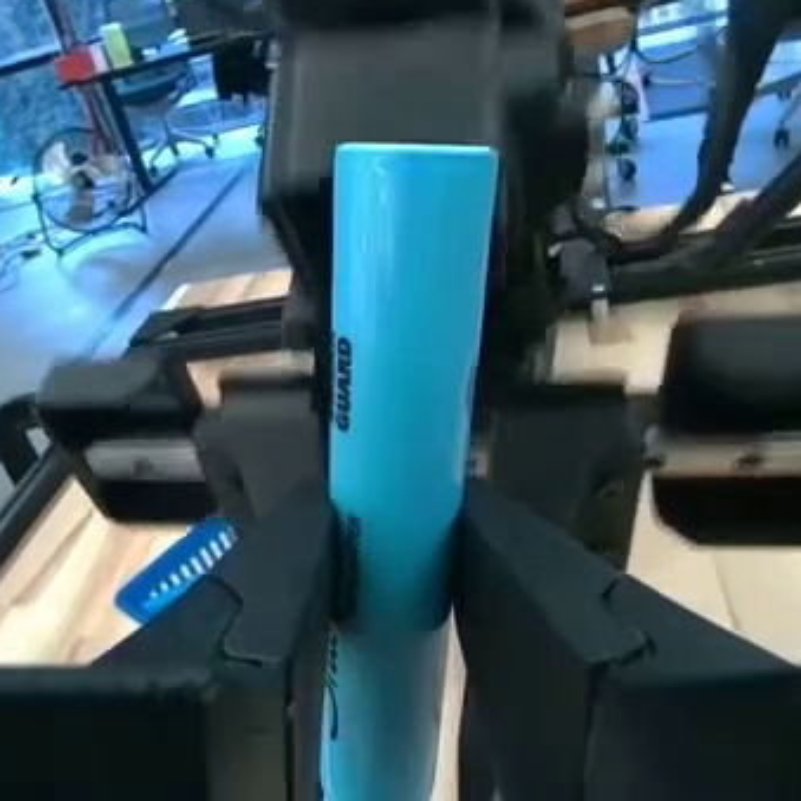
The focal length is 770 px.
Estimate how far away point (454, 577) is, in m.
0.096
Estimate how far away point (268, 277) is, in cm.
85.5
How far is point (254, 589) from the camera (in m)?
0.071
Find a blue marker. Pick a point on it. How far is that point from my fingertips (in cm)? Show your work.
Where the fingertips would meet: at (394, 516), depth ≈ 11.0 cm
Blue marker: at (417, 190), depth ≈ 8.0 cm
Forward = object depth - fingertip depth = 8.0 - 11.0 = -3.0 cm
Right of the fingertips ≈ 0.0 cm
Down from the fingertips ≈ -3.9 cm
Straight-line distance = sqrt(forward^2 + right^2 + down^2) = sqrt((-3.0)^2 + 0.0^2 + (-3.9)^2) = 4.9 cm
